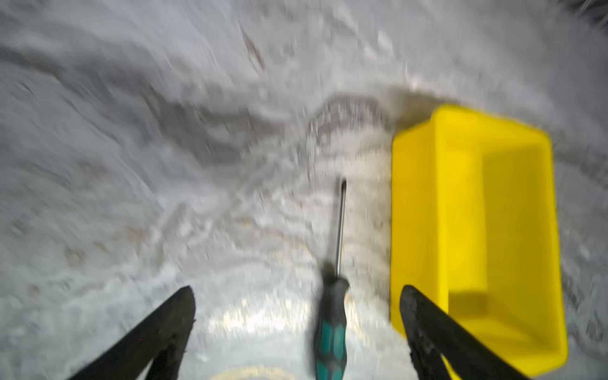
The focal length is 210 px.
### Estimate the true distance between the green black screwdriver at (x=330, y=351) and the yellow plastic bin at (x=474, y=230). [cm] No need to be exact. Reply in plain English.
Roughly 26 cm in a straight line.

